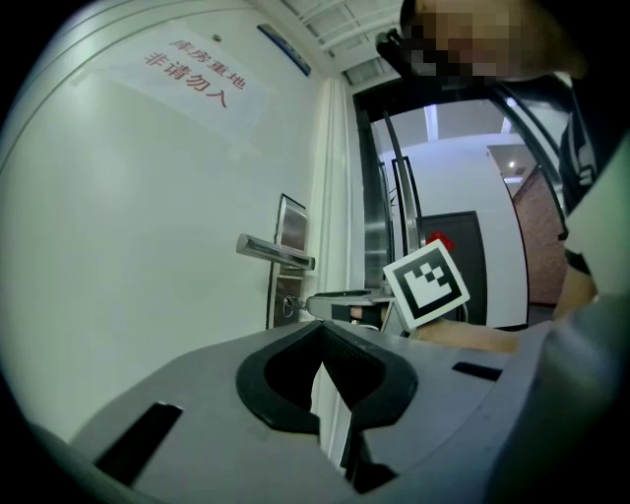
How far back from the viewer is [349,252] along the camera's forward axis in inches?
14.42

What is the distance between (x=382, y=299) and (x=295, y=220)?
219 millimetres

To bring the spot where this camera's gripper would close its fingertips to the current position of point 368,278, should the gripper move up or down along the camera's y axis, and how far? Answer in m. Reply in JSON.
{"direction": "down", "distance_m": 0.059}

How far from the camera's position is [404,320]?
0.117m

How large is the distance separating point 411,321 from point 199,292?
235mm

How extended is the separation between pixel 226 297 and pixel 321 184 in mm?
310

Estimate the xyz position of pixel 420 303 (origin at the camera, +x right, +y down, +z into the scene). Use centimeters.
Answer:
(9.4, 4.8, 11.4)

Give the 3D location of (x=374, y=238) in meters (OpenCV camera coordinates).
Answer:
(0.256, -0.054, 0.625)

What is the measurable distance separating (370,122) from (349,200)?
0.871 m

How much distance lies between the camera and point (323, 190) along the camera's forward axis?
13.36 inches

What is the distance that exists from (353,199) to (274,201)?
325 millimetres

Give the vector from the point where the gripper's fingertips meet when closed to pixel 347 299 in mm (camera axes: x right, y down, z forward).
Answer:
(29, 4, 56)

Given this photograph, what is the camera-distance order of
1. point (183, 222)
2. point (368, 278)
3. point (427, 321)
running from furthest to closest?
point (368, 278) > point (183, 222) > point (427, 321)

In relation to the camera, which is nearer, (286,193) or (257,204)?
(257,204)

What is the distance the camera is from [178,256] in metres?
0.137

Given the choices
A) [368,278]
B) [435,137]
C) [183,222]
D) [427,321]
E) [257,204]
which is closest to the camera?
[427,321]

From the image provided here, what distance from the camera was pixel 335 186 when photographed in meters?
0.369

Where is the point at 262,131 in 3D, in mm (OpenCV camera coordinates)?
(-106, -236, 236)

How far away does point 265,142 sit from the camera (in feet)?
0.798

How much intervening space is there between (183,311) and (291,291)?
0.562 feet

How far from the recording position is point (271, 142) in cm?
25.5

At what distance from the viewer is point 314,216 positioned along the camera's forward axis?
0.329 metres

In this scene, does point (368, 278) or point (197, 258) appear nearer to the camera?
point (197, 258)

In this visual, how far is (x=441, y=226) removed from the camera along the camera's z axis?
285.6 cm

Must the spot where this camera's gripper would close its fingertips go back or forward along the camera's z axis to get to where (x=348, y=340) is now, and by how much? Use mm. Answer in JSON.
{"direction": "back", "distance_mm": 32}

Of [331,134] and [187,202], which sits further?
[331,134]

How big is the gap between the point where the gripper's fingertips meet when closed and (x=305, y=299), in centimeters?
18.8
